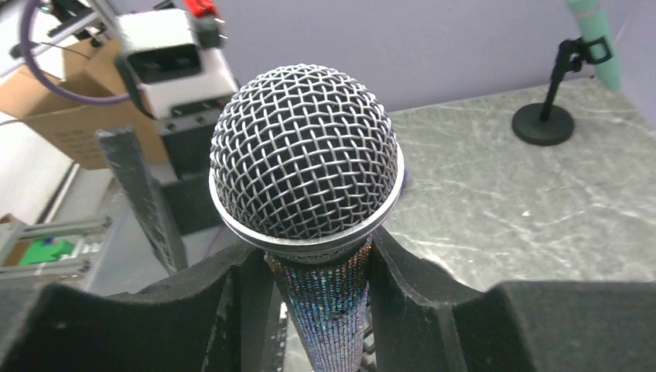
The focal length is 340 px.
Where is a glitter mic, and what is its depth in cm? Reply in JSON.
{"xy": [306, 156], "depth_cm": 7.9}
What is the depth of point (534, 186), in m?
0.623
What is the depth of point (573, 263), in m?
0.526
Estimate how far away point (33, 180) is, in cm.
209.3
